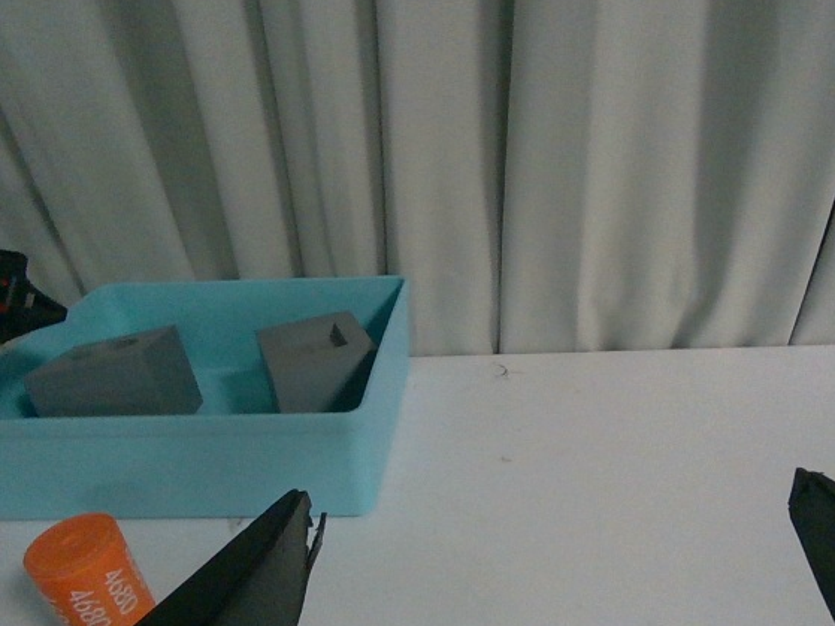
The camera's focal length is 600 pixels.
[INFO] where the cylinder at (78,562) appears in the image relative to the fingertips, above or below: Below
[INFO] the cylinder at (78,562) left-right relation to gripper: Left
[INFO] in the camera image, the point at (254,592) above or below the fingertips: Below
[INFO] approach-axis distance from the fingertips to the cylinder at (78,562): 15 centimeters
